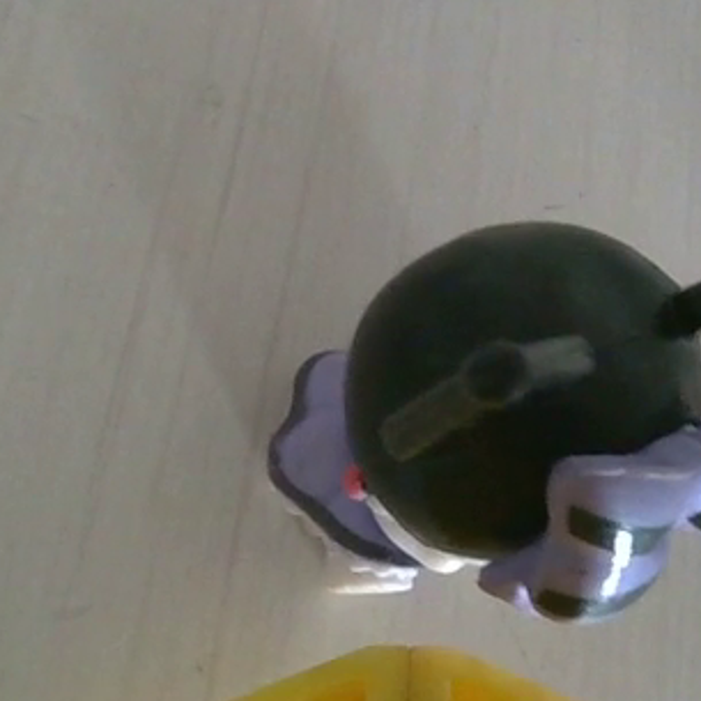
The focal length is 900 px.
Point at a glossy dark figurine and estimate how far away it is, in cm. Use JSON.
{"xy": [504, 426], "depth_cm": 7.1}
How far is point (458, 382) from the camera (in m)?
0.069
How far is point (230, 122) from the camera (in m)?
0.115
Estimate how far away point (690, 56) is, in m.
0.168
